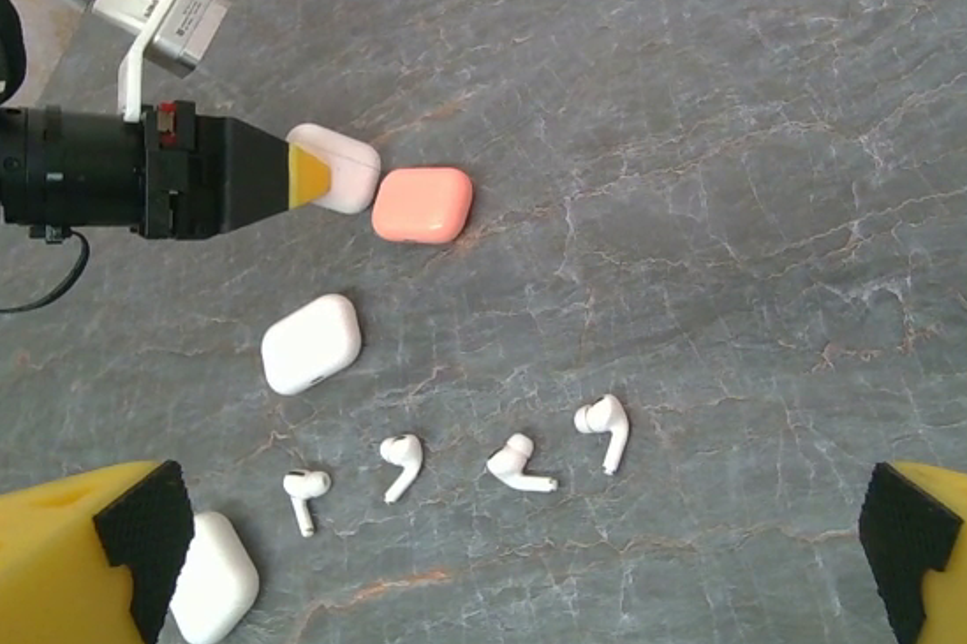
Looking at this photo, is the white earbud at pixel (x=508, y=461) or the white charging case at pixel (x=312, y=345) farther from where the picture was taken? Reply in plain English.
Of the two, the white earbud at pixel (x=508, y=461) and the white charging case at pixel (x=312, y=345), the farther is the white charging case.

